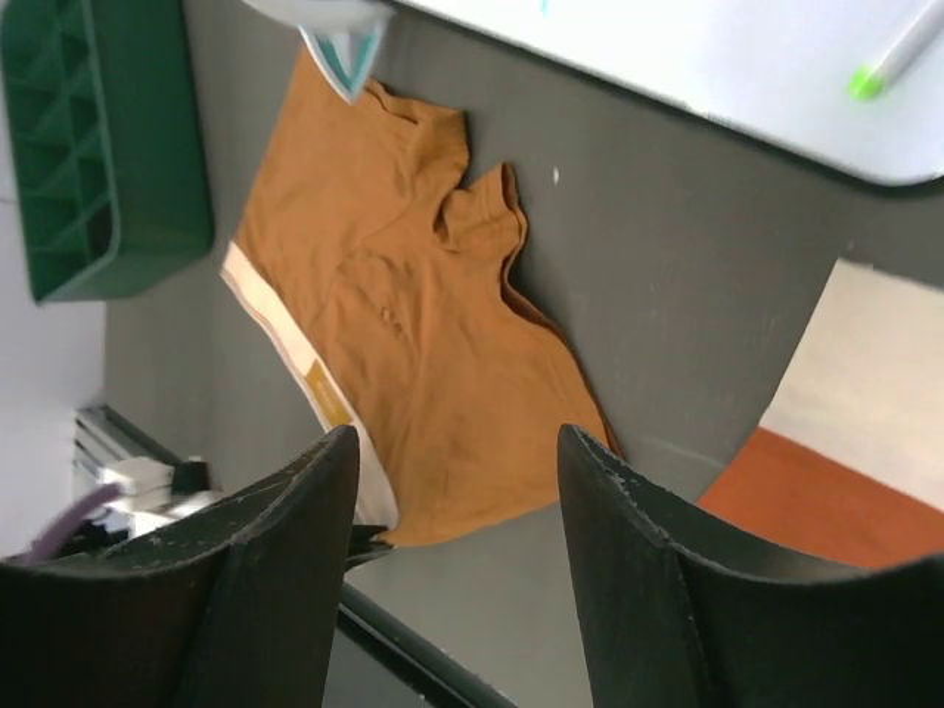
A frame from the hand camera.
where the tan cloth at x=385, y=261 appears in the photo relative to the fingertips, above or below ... above
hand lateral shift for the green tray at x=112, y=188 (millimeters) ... left: 274
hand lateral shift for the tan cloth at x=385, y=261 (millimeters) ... left: 52
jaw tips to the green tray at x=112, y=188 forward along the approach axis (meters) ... 0.31
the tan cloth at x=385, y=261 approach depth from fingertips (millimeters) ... 209
